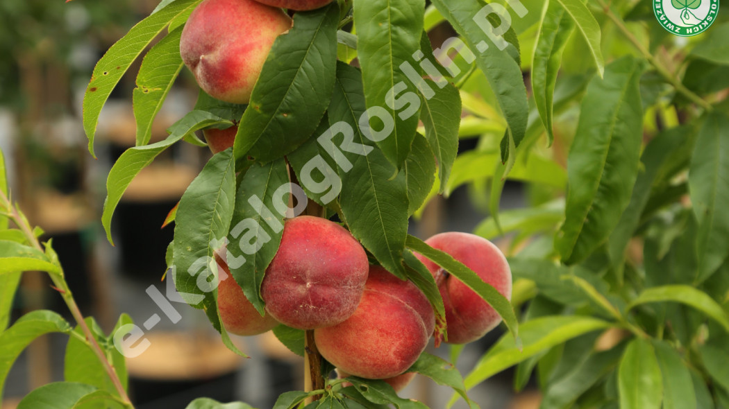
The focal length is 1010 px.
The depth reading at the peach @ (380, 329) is 23.2 inches.
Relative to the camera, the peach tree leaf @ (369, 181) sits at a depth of 22.2 inches.
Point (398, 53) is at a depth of 20.8 inches.
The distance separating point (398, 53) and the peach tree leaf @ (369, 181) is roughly 3.0 inches.
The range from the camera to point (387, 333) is 23.2 inches.
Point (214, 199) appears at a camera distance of 21.9 inches.
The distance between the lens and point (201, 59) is 22.3 inches.
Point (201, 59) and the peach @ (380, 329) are 7.3 inches apart.
